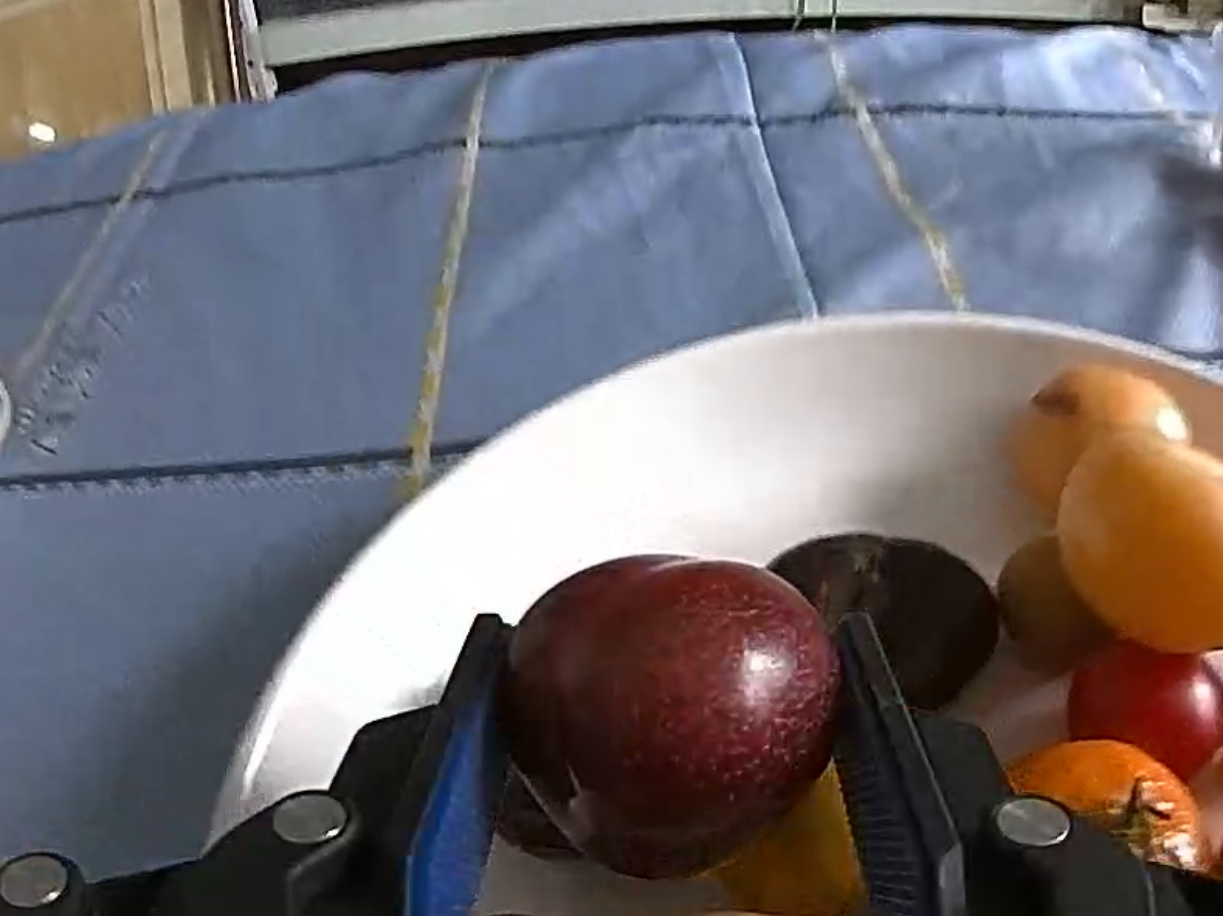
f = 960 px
Looking at this image, is the dark red plum at 671,693 narrow enough for a gripper whose fingers open to 9 cm? Yes or no?
Answer: yes
If the white bowl at 671,430 stays put, does the dark red plum at 671,693 need a nudge closer to the camera or farther from the camera to meet it?
Answer: farther
In the image, does the white bowl at 671,430 appear up or down from the dark red plum at 671,693?
Answer: up
